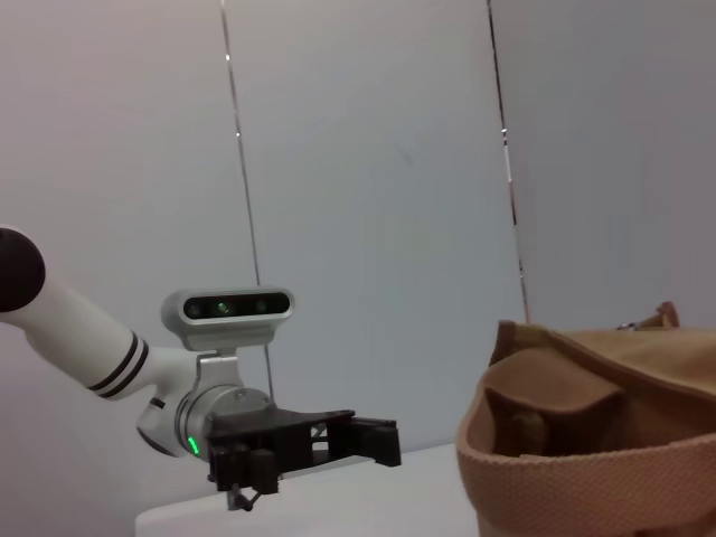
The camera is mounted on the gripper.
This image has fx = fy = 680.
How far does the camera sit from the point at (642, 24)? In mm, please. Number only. 779
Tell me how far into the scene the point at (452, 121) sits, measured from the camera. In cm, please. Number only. 102.7
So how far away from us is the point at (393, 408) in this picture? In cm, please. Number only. 99.0
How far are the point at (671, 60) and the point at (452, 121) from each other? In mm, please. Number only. 344
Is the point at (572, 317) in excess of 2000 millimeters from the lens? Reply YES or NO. NO.
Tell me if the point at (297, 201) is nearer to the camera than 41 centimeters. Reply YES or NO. NO.
